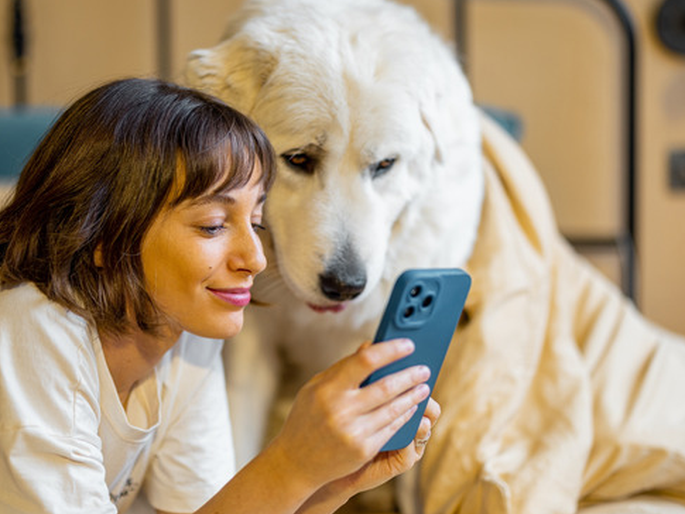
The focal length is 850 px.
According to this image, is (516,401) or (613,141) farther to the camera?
(613,141)

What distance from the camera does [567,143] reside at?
8.46 feet

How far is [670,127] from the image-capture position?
8.41 ft

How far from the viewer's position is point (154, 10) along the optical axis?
2.46 m

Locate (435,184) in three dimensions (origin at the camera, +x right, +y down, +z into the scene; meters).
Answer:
(0.15, -0.12, 1.39)

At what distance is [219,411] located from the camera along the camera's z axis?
42.3 inches

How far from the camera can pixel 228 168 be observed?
0.89 m

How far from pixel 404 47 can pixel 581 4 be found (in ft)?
4.74

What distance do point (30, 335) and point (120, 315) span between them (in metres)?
0.11

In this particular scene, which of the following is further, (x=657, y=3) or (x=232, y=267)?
(x=657, y=3)

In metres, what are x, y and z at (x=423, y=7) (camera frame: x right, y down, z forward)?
(0.24, -0.74, 2.52)

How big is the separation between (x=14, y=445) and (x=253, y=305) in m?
0.59

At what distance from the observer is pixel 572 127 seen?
101 inches

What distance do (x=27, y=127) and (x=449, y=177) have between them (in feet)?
4.07

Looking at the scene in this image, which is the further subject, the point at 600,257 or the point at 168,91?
the point at 600,257

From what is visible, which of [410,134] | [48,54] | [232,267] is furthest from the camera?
[48,54]

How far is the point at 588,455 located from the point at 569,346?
0.21 metres

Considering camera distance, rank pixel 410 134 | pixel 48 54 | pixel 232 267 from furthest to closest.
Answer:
pixel 48 54 → pixel 410 134 → pixel 232 267

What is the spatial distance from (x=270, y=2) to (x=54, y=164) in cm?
60

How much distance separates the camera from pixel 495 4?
8.30 feet

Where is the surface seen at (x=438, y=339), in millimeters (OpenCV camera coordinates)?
(95, 83, 859)

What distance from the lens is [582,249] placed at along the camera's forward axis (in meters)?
2.62

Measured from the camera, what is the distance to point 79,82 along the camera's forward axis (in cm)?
247
